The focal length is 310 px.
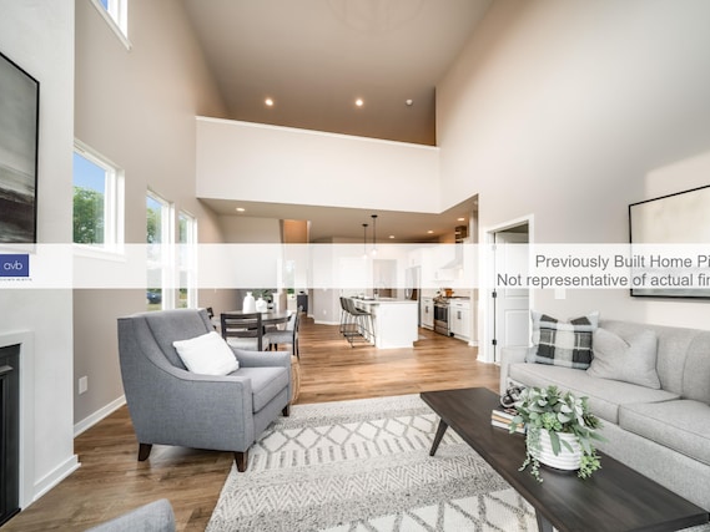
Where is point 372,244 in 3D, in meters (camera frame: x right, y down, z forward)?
(0.56, -0.64, 9.45)

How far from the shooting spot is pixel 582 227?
120 inches

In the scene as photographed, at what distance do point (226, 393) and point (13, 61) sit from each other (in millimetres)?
2087

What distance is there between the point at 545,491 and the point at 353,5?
5.75m

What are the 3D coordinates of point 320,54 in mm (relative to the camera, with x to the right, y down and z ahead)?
(-596, -3716, 5462)

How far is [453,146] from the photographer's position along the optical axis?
552cm

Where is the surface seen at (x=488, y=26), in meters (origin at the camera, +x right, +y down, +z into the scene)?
(2.03, -3.62, 4.62)

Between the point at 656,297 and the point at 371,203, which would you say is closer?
the point at 656,297

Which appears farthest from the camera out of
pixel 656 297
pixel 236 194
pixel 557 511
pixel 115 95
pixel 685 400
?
pixel 236 194

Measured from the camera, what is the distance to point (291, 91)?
21.6 ft

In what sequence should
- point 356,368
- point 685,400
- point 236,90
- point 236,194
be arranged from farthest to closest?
1. point 236,90
2. point 236,194
3. point 356,368
4. point 685,400

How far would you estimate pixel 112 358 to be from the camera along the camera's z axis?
291 cm

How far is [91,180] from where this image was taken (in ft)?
9.05

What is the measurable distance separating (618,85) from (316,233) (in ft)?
23.8

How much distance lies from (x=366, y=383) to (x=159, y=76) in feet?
14.3

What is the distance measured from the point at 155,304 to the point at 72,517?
2.60 m

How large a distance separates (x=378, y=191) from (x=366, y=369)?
10.4 feet

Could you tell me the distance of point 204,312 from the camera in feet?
9.35

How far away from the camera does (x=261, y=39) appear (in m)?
5.16

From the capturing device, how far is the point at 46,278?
72.0 inches

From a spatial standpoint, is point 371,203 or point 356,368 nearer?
point 356,368

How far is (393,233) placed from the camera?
8.40 metres

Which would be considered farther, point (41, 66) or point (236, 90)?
point (236, 90)
